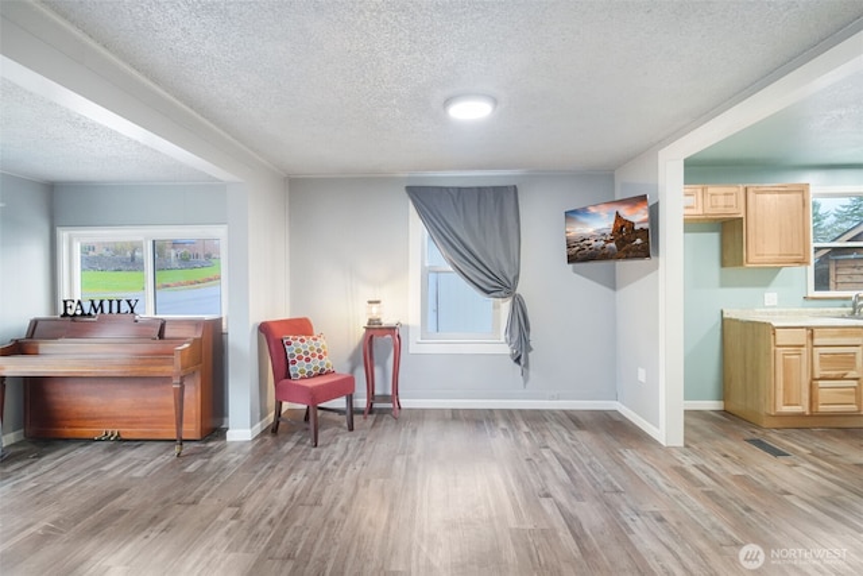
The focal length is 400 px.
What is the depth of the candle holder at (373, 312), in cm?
404.7
